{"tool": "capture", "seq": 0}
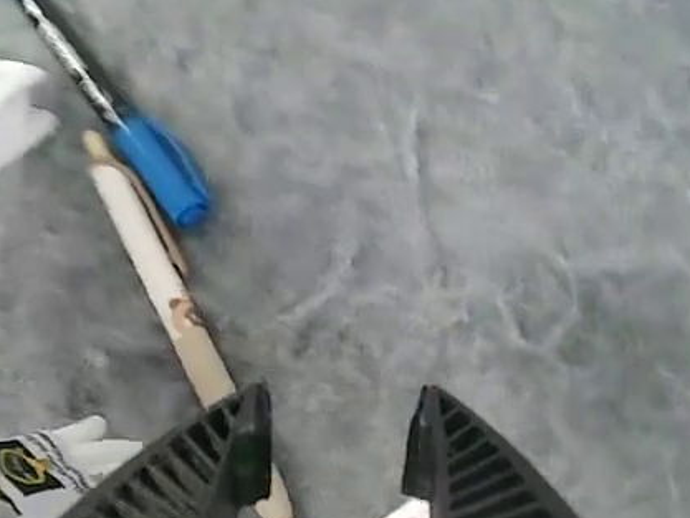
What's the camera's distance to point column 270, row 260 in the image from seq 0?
267mm.
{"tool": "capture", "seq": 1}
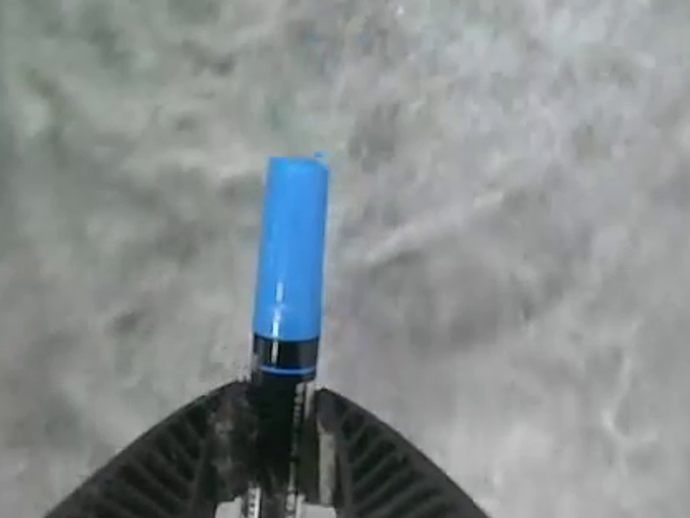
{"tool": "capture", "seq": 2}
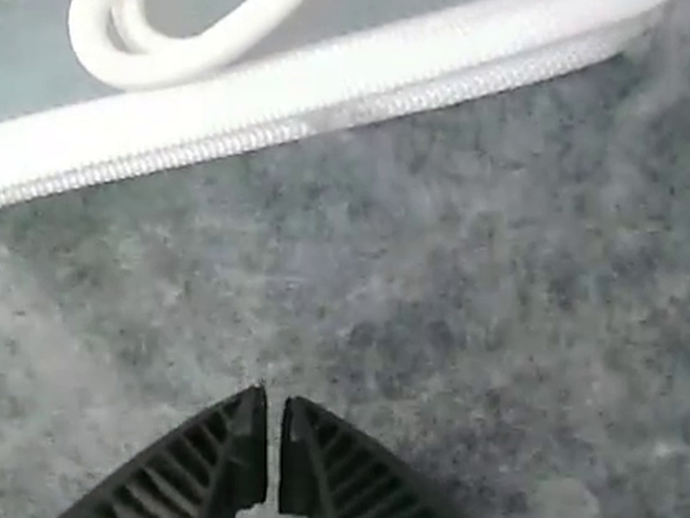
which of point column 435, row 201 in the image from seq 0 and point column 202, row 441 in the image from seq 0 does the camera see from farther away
Point column 435, row 201 in the image from seq 0.
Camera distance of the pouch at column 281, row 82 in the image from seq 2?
155mm.
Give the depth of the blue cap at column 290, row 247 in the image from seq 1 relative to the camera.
120mm.
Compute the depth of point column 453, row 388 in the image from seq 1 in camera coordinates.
174mm.
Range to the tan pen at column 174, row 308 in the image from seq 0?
254mm.
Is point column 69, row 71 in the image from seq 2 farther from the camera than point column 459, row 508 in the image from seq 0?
Yes.
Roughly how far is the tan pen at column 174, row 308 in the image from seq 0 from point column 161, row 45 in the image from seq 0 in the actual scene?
117mm.
